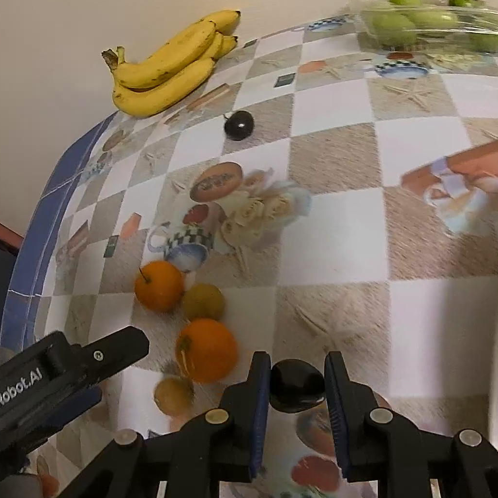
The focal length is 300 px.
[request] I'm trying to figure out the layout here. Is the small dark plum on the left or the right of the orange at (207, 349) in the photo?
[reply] right
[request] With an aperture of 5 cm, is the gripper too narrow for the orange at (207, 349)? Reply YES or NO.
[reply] NO
